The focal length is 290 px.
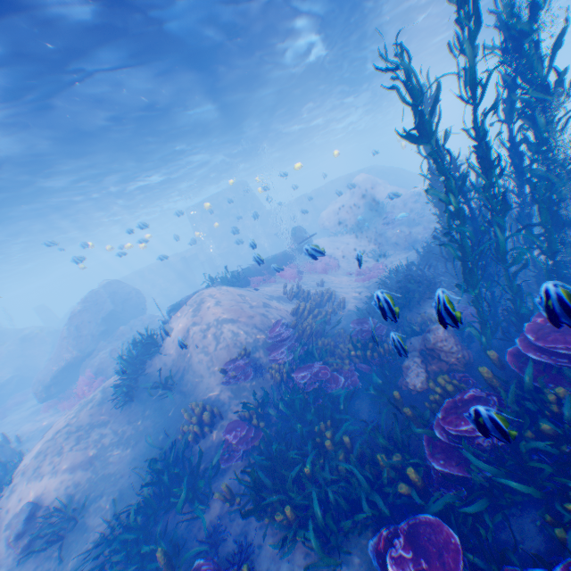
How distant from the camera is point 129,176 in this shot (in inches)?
886

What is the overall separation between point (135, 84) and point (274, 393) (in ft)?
43.9

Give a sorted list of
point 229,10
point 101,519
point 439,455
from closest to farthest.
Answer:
point 439,455
point 101,519
point 229,10

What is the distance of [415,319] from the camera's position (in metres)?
11.1

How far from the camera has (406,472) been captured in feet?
16.9

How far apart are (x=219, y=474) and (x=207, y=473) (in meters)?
0.35

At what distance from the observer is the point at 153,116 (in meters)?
15.0

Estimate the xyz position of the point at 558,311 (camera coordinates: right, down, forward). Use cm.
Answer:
(299, 29, 313)

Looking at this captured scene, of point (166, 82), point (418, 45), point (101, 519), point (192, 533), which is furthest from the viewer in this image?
point (418, 45)

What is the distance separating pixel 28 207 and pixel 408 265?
25.5 m

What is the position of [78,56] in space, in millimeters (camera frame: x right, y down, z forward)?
(-6697, -7421, 9258)

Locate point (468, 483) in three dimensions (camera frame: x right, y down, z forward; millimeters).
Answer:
(3073, 3312, 4785)

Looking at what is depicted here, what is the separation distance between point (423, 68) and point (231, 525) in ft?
116

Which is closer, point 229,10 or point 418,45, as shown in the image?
point 229,10

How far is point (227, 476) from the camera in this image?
7461 millimetres

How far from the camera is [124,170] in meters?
20.9

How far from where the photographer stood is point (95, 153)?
16422 mm

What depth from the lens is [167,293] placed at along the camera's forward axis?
35938mm

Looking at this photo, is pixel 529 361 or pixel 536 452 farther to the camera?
pixel 529 361

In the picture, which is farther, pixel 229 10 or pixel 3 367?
pixel 3 367

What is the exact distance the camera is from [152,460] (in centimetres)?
777

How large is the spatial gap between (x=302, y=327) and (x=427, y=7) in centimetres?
1868

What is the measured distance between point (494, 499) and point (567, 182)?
6736 millimetres
